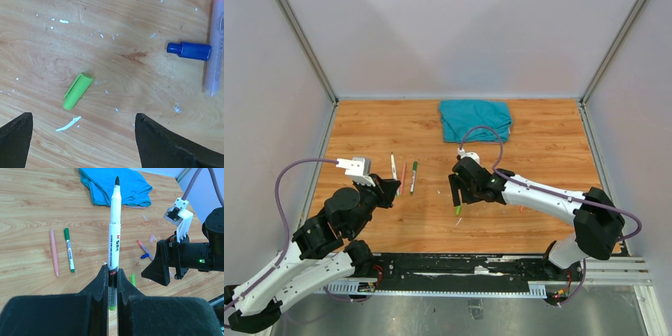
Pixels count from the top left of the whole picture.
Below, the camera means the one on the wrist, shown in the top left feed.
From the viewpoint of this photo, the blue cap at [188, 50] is 7.6 inches away.
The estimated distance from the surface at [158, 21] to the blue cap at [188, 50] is 1.4 inches.
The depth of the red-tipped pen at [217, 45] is 7.6 inches.
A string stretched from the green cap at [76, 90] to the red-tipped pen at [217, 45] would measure 5.1 inches.
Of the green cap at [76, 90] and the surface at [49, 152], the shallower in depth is the green cap at [76, 90].
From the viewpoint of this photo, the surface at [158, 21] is 7.9 inches away.
